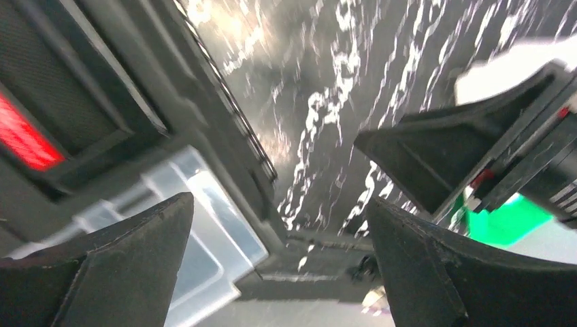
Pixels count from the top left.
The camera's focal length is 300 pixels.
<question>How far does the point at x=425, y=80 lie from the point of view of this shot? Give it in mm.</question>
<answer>Around 464 millimetres</answer>
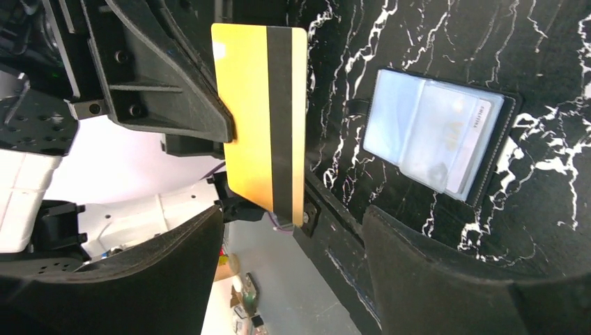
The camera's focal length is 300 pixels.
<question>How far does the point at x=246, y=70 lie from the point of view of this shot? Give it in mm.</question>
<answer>Around 125 millimetres</answer>
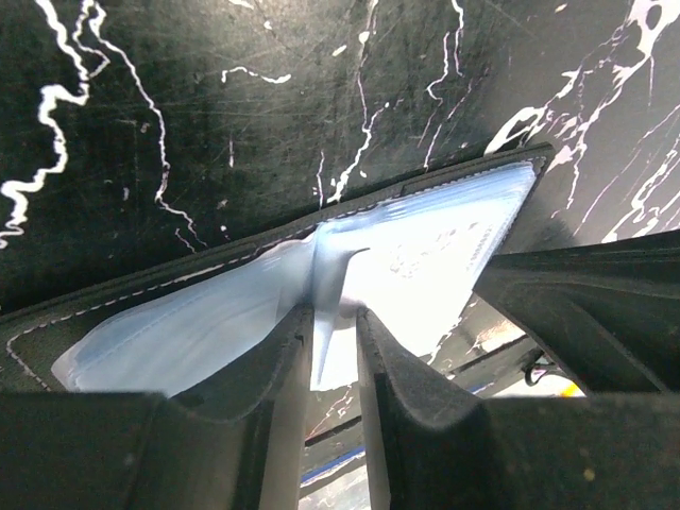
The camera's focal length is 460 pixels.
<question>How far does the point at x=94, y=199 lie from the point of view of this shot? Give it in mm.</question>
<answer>Around 84 millimetres</answer>
